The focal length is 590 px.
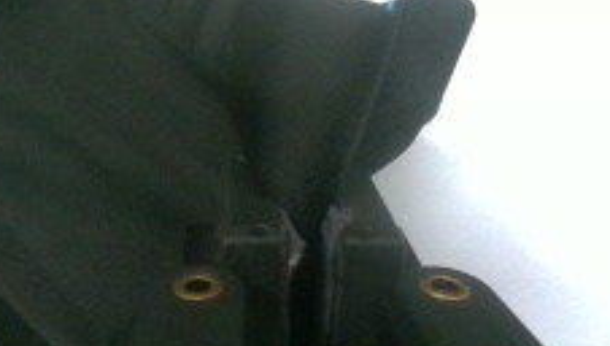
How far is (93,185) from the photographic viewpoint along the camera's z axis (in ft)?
0.412

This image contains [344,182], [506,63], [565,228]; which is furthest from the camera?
[506,63]

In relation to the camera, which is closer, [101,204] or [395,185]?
[101,204]

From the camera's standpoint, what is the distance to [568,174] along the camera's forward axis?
0.190m

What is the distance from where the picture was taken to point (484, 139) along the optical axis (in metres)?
0.196

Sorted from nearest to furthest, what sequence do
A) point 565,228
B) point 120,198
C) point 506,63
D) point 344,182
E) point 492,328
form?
point 492,328
point 344,182
point 120,198
point 565,228
point 506,63

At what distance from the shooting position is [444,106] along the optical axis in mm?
201

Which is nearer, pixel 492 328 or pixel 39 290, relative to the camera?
pixel 492 328

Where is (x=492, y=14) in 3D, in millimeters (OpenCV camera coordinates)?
(69, -59, 228)

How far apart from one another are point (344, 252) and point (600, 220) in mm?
132

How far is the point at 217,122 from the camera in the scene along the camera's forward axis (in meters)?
0.124

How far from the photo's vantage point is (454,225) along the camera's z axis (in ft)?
0.586

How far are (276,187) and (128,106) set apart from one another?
5.2 cm

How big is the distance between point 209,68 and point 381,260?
71 millimetres

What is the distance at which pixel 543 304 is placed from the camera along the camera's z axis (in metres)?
0.168

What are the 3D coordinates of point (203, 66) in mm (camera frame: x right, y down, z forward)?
(-23, -24, 132)

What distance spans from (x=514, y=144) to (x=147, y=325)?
0.518ft

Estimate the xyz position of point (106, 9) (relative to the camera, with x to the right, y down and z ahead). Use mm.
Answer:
(-49, -41, 140)

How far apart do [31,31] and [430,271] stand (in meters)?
0.117

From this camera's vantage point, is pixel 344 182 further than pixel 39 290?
No

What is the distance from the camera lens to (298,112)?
106mm

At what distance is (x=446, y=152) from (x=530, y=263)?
41 millimetres

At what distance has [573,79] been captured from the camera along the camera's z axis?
0.212m
